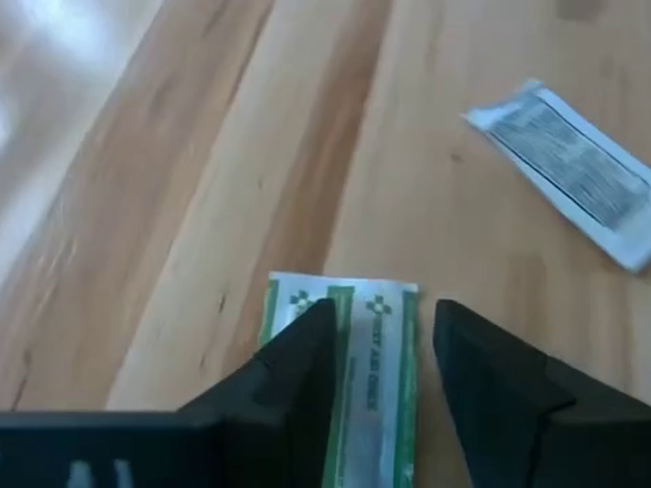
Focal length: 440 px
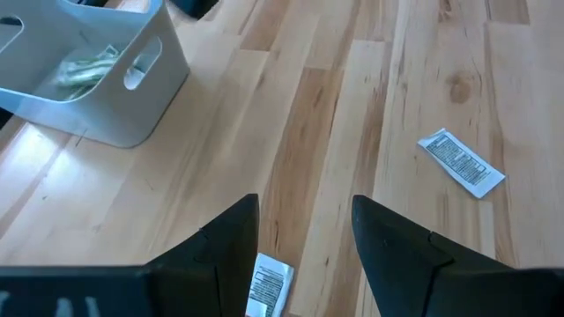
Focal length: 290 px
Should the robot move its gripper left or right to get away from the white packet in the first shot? Left
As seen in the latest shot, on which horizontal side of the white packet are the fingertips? Left
